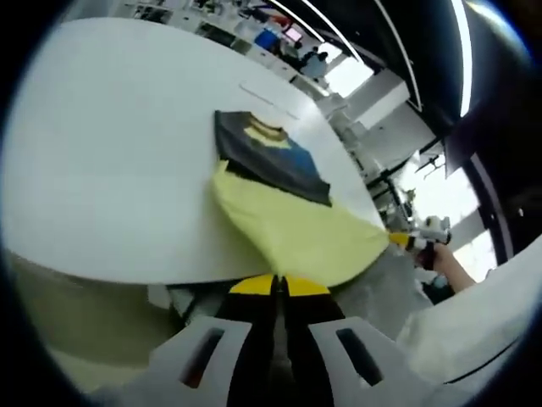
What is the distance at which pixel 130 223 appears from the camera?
15.1 cm

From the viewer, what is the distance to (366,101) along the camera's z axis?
3590 millimetres

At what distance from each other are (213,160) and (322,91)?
10.707ft

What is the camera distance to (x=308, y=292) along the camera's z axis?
88mm

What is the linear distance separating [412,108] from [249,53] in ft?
15.243

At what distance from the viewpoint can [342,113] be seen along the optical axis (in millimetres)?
3027

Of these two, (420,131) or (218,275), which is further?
(420,131)

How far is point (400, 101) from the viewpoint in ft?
11.016

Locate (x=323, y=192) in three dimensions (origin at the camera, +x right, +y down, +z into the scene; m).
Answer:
(0.112, -0.017, 0.438)

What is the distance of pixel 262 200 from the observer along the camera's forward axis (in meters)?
0.292

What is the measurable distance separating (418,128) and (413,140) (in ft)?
1.377

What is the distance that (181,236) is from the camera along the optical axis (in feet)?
0.627

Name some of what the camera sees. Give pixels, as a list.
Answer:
- garment (288,203)
- broad white table (110,170)
- white sleeve (470,331)

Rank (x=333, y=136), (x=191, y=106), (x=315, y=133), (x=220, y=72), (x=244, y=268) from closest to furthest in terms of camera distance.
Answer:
(x=244, y=268) → (x=191, y=106) → (x=220, y=72) → (x=315, y=133) → (x=333, y=136)

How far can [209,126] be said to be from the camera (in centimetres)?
32.3

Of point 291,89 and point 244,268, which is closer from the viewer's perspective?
point 244,268

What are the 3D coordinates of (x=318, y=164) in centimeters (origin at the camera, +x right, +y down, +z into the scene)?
(13.8, -12.1, 59.0)

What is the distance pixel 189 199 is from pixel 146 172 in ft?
0.240
